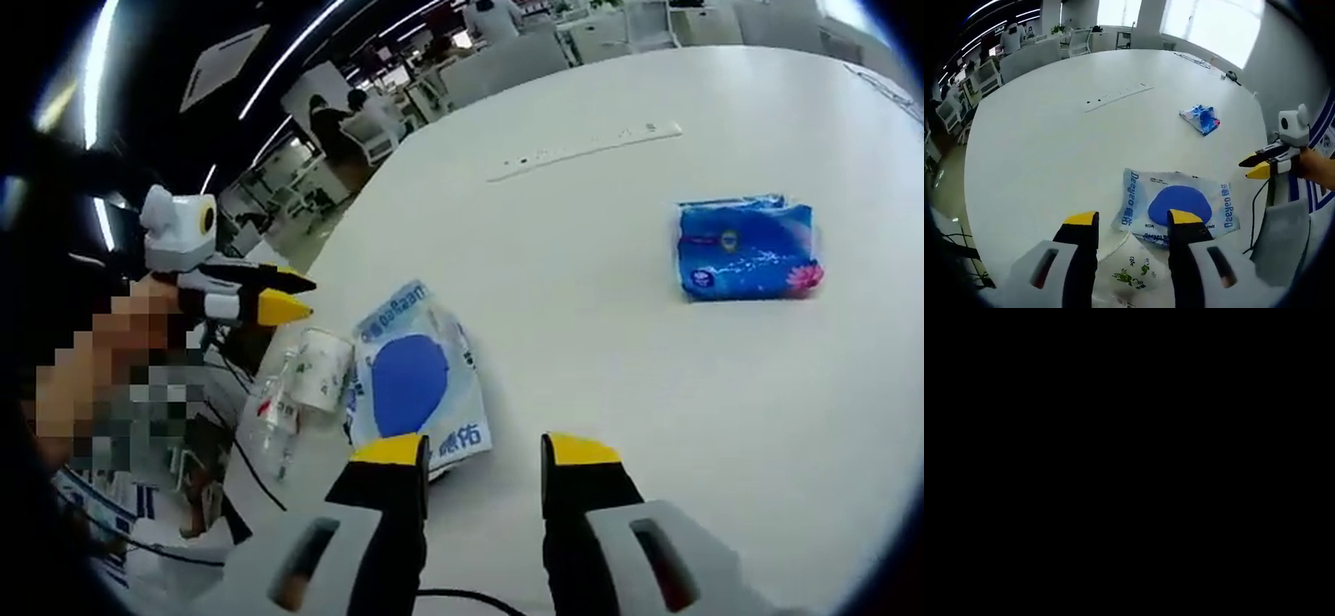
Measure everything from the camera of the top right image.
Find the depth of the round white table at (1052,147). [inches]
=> Maybe 9.9 in.
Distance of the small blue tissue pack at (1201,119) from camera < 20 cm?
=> no
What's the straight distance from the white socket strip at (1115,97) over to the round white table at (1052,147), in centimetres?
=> Somewhere around 23.8 cm.
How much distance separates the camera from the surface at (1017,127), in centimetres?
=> It's about 26.7 cm away.
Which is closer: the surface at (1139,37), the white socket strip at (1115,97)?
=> The white socket strip at (1115,97) is nearer the lens.
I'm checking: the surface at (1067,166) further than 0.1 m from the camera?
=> yes
